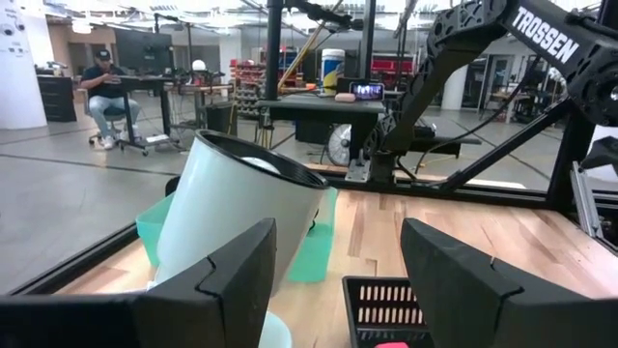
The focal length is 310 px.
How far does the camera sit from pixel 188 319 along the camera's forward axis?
46 mm

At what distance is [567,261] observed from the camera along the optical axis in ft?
1.640

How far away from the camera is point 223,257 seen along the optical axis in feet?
0.241

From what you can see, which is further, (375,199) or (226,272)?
(375,199)

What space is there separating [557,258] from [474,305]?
1.920ft

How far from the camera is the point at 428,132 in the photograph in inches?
26.42

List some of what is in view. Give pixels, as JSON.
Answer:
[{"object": "round white cup", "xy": [241, 209]}]

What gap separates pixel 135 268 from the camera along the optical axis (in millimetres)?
431

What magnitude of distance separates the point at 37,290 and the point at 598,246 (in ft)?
2.803

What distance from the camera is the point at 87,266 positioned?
16.59 inches

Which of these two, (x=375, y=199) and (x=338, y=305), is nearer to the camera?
(x=338, y=305)

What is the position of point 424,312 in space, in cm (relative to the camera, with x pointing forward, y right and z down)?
(9.0, 3.2, 3.9)

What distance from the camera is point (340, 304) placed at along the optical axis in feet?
1.272

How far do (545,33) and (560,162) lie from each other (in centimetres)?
39.7

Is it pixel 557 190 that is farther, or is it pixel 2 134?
pixel 2 134

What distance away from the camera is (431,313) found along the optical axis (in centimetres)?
8.5

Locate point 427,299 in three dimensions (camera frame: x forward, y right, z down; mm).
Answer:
(87, 32, 35)
